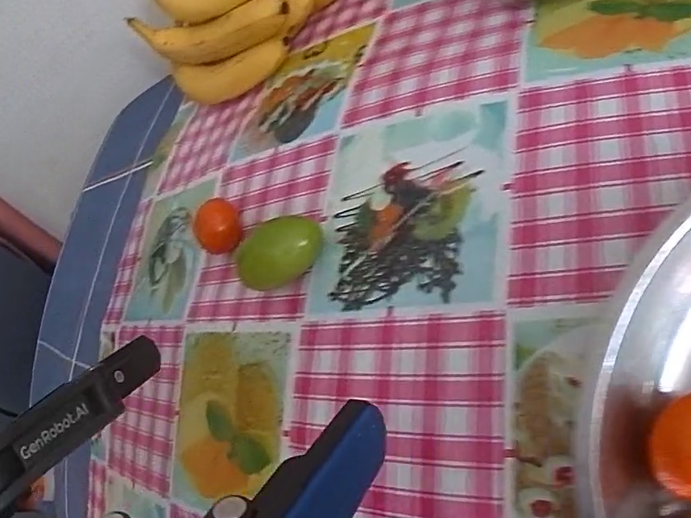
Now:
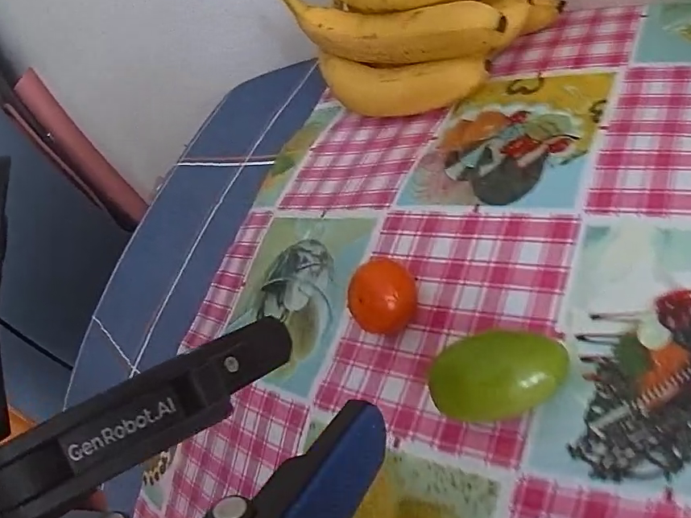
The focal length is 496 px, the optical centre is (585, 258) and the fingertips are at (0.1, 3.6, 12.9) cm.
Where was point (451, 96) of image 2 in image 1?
[264, 72]
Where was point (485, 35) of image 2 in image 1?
[274, 20]
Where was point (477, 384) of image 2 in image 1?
[260, 264]
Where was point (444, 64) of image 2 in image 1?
[254, 49]
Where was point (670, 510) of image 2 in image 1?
[391, 321]
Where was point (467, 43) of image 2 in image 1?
[263, 29]
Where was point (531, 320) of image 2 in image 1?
[307, 214]
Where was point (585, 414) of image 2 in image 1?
[339, 267]
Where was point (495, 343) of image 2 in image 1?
[269, 233]
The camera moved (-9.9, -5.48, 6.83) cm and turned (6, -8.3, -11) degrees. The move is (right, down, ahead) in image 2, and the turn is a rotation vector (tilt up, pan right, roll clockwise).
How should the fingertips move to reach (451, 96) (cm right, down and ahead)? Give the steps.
In image 1: (264, 72)
Lens distortion: too large to triangulate
Estimated depth: about 31.7 cm
Right of the camera: about -9.2 cm
Down from the camera: about -11.1 cm
From the fingertips = (right, down, depth) - fingertips = (-9.2, -11.1, 31.7) - (0.1, 3.6, 12.9) = (-9.3, -14.7, 18.8) cm
Would closing now pinch that exact spot? no
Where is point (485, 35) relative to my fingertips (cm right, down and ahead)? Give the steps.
In image 1: (274, 20)
Lens distortion: too large to triangulate
Estimated depth: about 28.1 cm
Right of the camera: about -6.2 cm
Down from the camera: about -13.9 cm
From the fingertips = (right, down, depth) - fingertips = (-6.2, -13.9, 28.1) - (0.1, 3.6, 12.9) = (-6.3, -17.5, 15.2) cm
Would closing now pinch that exact spot? no
